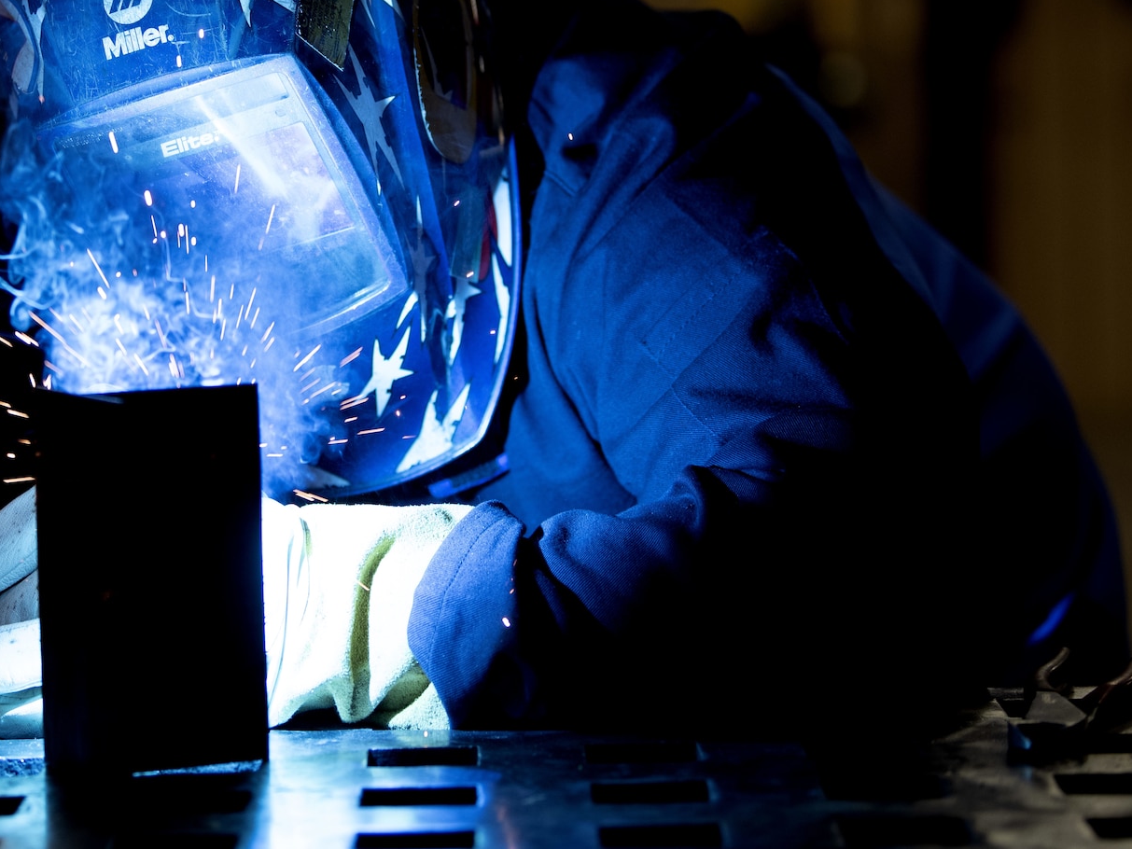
distance camera to the dark metal workpiece seen at (x=151, y=581): 0.649 m
distance camera to the cuff of sleeve: 0.718 m
distance camera to the blue welding helmet seen at (x=244, y=96): 0.790 m
distance camera to pixel (x=454, y=625): 0.721 m
distance camera to pixel (x=380, y=69): 0.822 m
distance camera to pixel (x=370, y=260): 0.831 m
pixel (x=615, y=640) camera range: 0.721 m
